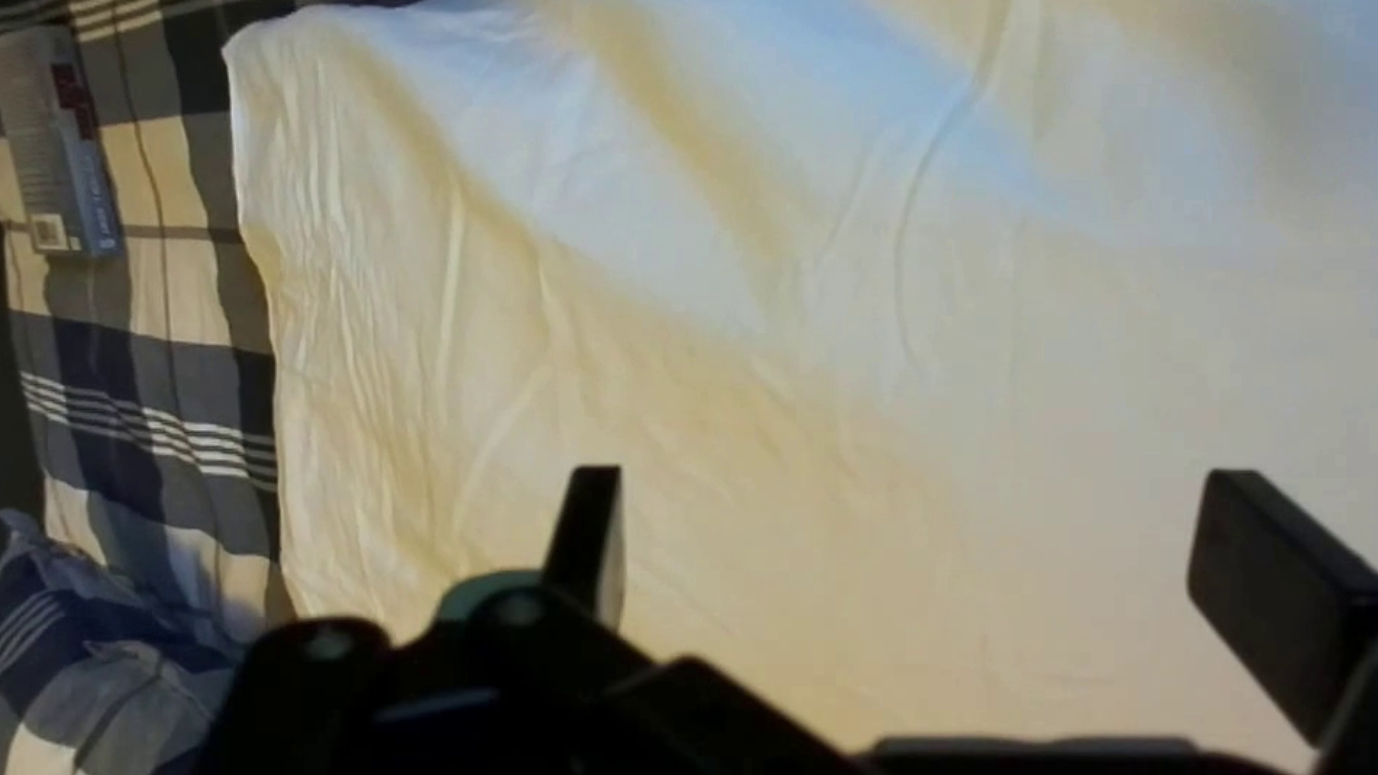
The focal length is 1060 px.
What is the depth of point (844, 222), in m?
0.287
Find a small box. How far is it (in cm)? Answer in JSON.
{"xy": [54, 144], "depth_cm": 84.4}
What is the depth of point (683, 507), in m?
0.341
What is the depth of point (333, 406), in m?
0.533
